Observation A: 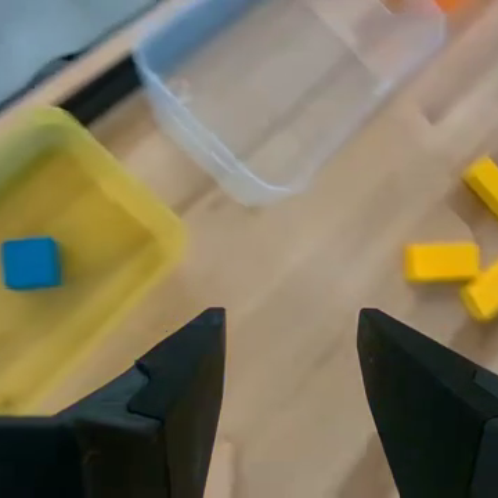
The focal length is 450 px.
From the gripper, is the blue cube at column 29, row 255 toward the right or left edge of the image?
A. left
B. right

A.

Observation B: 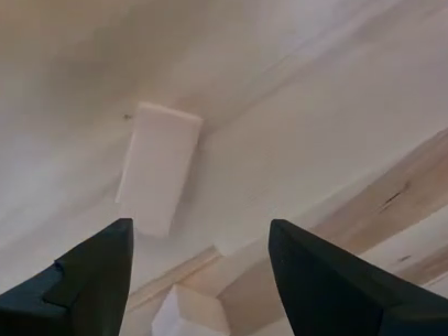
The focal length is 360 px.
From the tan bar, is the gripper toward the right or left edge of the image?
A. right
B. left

A.

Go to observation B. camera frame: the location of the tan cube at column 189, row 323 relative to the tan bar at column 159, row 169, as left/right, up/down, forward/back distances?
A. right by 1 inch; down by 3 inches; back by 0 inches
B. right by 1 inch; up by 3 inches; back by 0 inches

A.

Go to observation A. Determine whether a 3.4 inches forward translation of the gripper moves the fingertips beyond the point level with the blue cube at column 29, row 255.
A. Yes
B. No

B.

